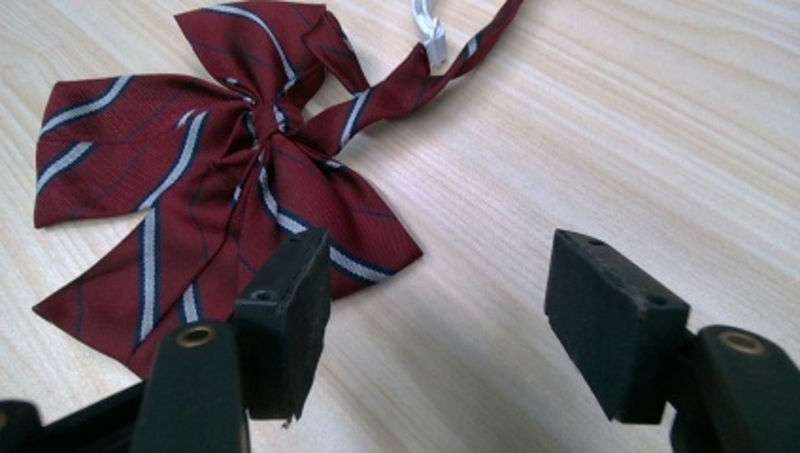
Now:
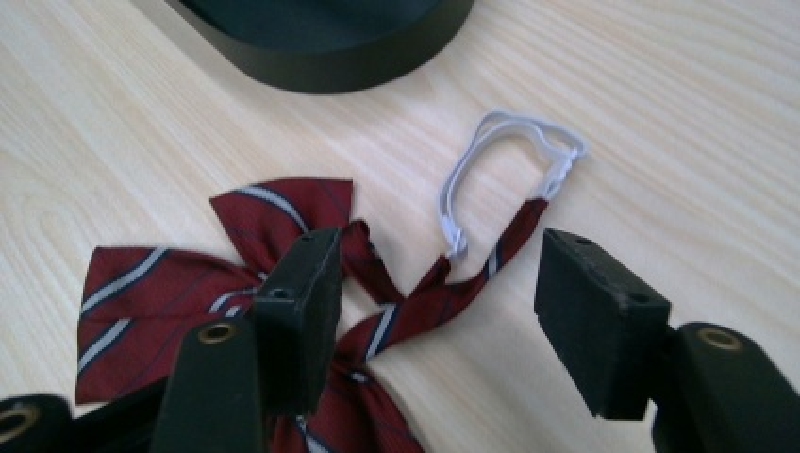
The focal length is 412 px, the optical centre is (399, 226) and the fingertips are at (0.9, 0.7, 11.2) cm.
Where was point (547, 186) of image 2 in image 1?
out of view
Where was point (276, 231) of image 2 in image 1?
[245, 42]
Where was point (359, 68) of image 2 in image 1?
out of view
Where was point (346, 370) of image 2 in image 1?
[320, 158]
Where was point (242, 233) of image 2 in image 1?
[209, 47]
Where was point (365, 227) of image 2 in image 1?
[336, 21]
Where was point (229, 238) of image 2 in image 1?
[195, 53]
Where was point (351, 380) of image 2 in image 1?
[326, 166]
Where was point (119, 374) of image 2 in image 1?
[81, 190]
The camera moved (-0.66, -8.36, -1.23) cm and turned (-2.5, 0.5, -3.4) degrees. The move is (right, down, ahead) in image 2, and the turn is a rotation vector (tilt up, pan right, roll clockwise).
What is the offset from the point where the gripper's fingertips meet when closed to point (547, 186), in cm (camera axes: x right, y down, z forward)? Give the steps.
Same point in image 1: out of view, so can't triangulate
Estimated depth ≈ 17.7 cm
Right of the camera = (x - centre x) * depth / focal length = (547 - 399) * 17.7 / 412 = 6.4 cm
Down from the camera = (y - centre y) * depth / focal length = (186 - 226) * 17.7 / 412 = -1.7 cm
Offset = (right, down, depth) - fingertips = (6.4, -1.7, 17.7) - (0.9, 0.7, 11.2) = (5.5, -2.4, 6.5) cm
Is that point where the fingertips would close? no
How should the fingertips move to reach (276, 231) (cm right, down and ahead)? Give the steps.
Same point in image 1: (245, 42)
Lens distortion: small
With the camera's turn undone = (245, 42) rotated by (2.5, -0.5, 3.4) degrees = (250, 10)
Parallax in y = 10 - 231 = -221 px
Pixels from centre = 10 - 226 = -216 px
Depth = (focal length * move down - pixels from centre * move ahead) / parallax = (412 * (-8.36) - (-216) * (-1.23)) / (-221) = (-3444.32 - 265.68) / (-221) = -3710 / (-221) = 16.8 cm
Right of the camera = (x - centre x) * depth / focal length = (276 - 399) * 16.8 / 412 = -5.0 cm
Down from the camera = (y - centre y) * depth / focal length = (231 - 226) * 16.8 / 412 = 0.2 cm
Offset = (right, down, depth) - fingertips = (-5.0, 0.2, 16.8) - (0.9, 0.7, 11.2) = (-5.9, -0.5, 5.6) cm
Is that point where the fingertips would close? no
